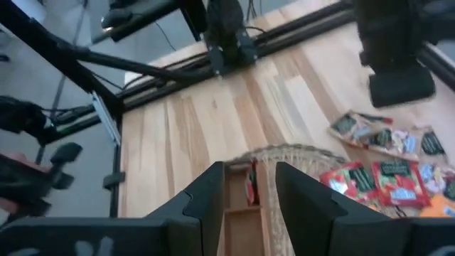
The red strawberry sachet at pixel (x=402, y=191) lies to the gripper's right.
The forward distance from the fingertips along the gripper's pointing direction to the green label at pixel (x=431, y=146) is 0.259 m.
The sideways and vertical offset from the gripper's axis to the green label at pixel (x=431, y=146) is 0.336 m right and 0.109 m down.
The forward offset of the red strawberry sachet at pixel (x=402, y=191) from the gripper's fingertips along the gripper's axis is 0.212 m.
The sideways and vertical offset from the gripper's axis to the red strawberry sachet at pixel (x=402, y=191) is 0.267 m right and 0.166 m down.
